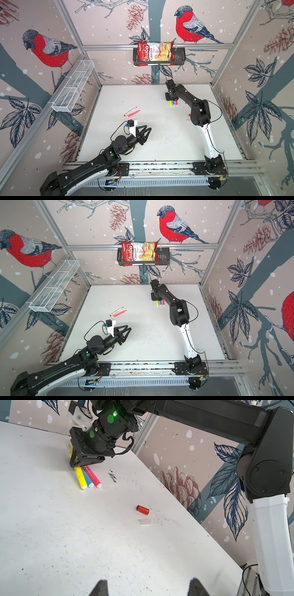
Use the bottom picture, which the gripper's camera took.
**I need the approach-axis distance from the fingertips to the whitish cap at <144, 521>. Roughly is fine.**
13in.

